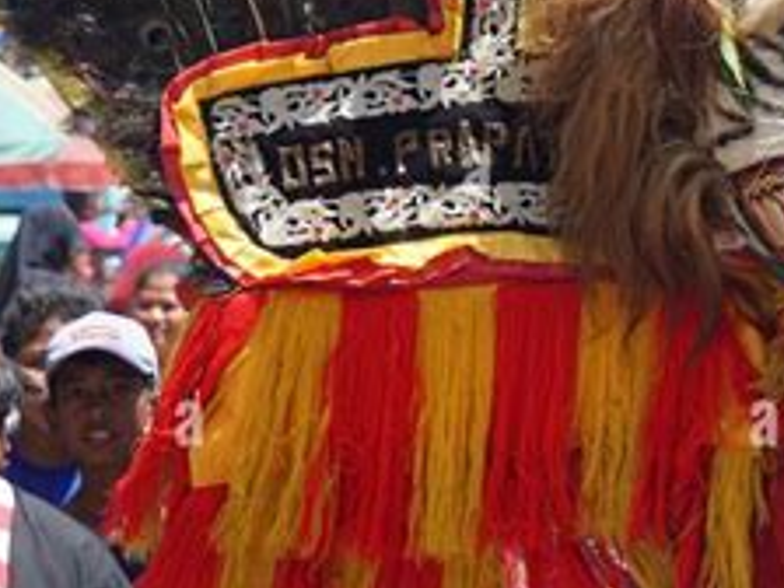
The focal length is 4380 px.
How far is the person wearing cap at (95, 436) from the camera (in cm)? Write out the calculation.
Opposite edges: (101, 309), (101, 535)
True size ≈ 39.1 cm
Size in pixels = 535 - 309 = 226 px
Depth = focal length * true size / size in pixels = 4380 * 39.1 / 226 = 757.8 cm
